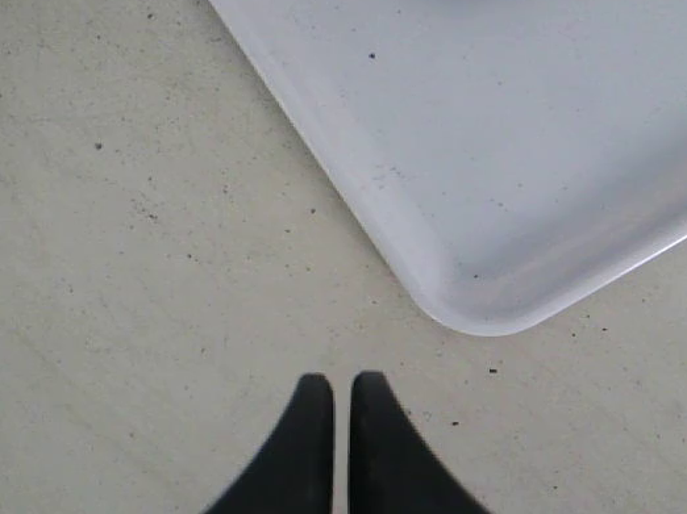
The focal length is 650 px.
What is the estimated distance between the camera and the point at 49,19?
0.253 m

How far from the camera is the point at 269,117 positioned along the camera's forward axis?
0.800 ft

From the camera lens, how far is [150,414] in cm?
27.3

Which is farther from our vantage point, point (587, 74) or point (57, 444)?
point (57, 444)

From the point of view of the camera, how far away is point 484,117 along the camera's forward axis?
0.228 metres

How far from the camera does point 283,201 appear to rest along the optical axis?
0.248 m

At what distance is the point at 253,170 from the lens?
24.8cm

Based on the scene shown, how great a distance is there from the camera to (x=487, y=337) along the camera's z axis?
9.52 inches

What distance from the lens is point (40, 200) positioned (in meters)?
0.267

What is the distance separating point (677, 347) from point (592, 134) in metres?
0.081

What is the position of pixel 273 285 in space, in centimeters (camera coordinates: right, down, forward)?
(-2.8, 1.1, 25.4)

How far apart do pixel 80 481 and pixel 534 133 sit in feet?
0.774

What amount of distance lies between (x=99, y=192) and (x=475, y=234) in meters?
0.149

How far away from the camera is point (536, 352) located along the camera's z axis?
0.786 ft

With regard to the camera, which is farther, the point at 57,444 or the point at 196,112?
the point at 57,444

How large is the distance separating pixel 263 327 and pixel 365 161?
7.8 cm

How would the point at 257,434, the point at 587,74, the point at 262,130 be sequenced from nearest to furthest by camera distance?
1. the point at 587,74
2. the point at 262,130
3. the point at 257,434

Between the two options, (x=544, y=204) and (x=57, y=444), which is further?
(x=57, y=444)

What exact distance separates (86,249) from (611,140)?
0.205 metres

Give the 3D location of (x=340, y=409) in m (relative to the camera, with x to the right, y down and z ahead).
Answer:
(-0.001, 0.024, 0.102)

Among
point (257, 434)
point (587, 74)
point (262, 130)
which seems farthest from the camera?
point (257, 434)

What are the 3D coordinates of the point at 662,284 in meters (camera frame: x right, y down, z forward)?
(0.111, 0.010, 0.228)

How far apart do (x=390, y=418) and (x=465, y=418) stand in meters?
0.160
